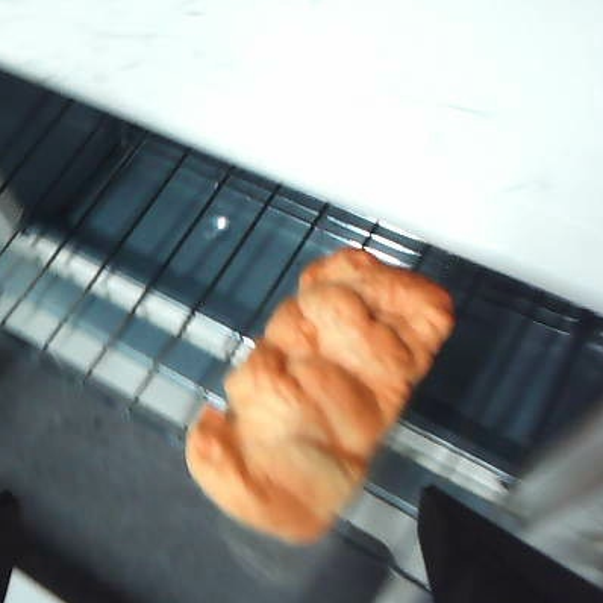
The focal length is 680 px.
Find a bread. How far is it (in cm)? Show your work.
Position in the image: (320, 393)
Endpoints: (236, 520), (396, 268)
Apparent size = sqrt((396 - 236)**2 + (520 - 268)**2) = 299 px
Real size ~ 9.9 cm
Distance from the camera = focal length * real size / apparent size = 680 * 9.9 / 299 = 22.5 cm
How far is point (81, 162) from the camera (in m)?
0.36
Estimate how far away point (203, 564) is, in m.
0.31
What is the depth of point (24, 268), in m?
0.37
